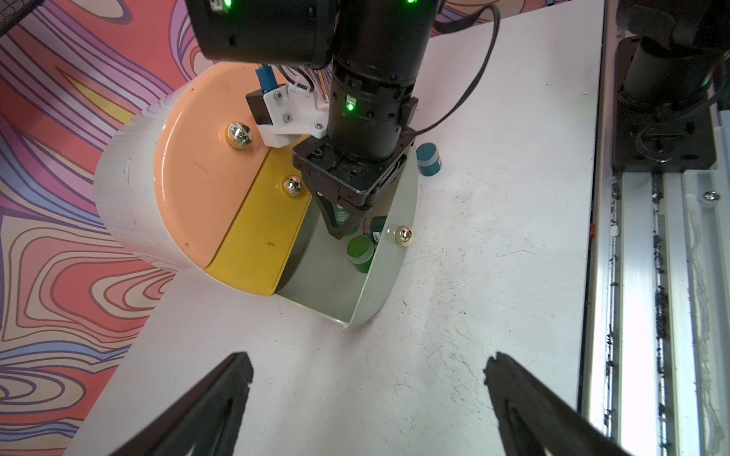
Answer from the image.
<question>how much further does the gripper need to advance to be level with the loose teal can
Report lengths in millimeters. Return JSON.</question>
<answer>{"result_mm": 297}</answer>
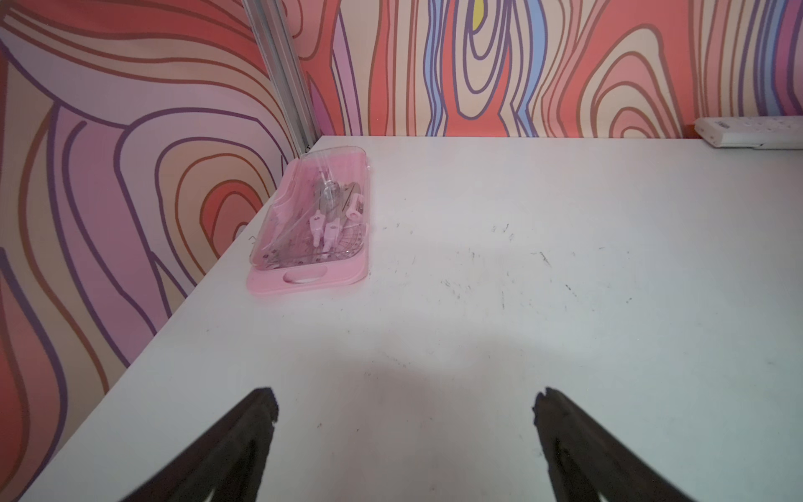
<question>how much further does the gripper need to advance to be level with the pink plastic case near x=313, y=222
Report lengths in millimeters. Return JSON.</question>
<answer>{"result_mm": 195}</answer>
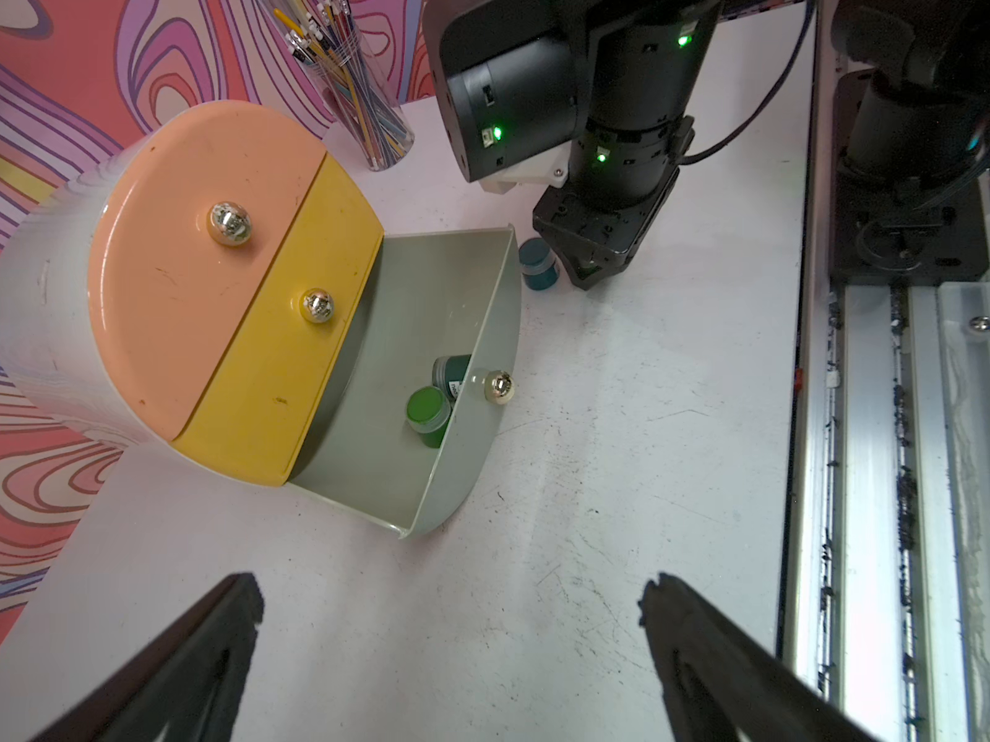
<question>how much further does the gripper need to advance to be level with the light green jar near x=427, y=410
Report lengths in millimeters. Return JSON.</question>
<answer>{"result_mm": 199}</answer>
